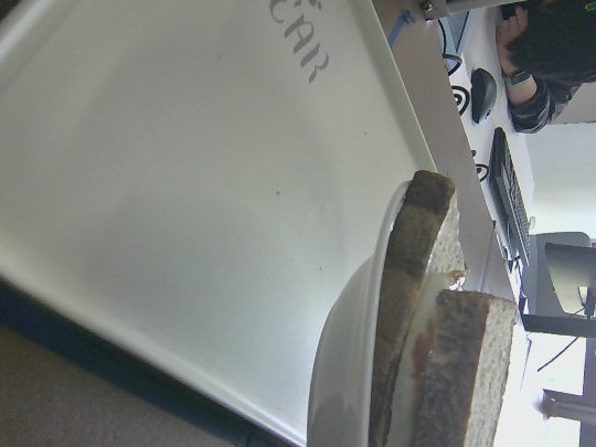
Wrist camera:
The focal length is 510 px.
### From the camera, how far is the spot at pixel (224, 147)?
around 24.3 centimeters

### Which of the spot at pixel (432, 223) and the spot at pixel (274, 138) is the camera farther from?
the spot at pixel (274, 138)

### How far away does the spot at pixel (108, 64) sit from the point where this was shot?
around 19.0 centimeters

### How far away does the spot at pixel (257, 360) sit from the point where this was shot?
around 26.8 centimeters

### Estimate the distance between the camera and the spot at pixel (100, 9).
around 18.6 centimeters

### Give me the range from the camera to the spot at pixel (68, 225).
around 17.7 centimeters

